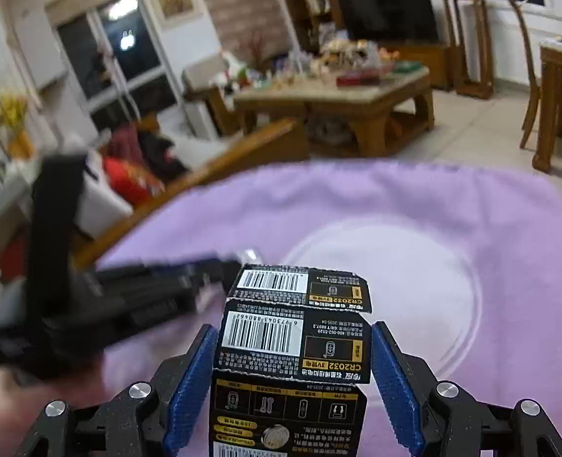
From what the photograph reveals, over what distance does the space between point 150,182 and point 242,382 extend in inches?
45.37

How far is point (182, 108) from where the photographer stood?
128.84 inches

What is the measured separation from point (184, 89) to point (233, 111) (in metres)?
0.997

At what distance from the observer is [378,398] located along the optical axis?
5.76 inches

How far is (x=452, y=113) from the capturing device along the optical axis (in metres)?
2.128

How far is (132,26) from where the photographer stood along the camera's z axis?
8.515ft

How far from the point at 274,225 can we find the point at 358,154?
1540 mm

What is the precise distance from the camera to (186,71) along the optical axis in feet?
9.972

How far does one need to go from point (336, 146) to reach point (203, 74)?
7.111 ft

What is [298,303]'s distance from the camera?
0.410ft

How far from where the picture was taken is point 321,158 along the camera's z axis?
200.0cm

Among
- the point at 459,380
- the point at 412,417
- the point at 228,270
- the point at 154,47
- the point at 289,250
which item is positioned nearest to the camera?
the point at 412,417

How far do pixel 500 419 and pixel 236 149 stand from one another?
960mm

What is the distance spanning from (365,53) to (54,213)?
219.0 cm

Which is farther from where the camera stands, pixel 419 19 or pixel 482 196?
pixel 419 19

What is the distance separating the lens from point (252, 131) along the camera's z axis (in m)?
2.543

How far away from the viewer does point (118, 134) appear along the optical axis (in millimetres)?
1376

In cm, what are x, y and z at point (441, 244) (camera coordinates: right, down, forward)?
(12.6, 1.0, 21.6)

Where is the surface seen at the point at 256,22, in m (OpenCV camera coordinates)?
(-0.341, -2.754, 3.374)

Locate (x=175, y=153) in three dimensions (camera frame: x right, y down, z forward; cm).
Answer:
(-62.4, -45.4, 169.8)

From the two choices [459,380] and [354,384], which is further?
[459,380]

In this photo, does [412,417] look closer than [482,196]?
Yes

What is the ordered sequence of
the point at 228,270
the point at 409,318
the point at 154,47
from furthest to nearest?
the point at 154,47, the point at 228,270, the point at 409,318
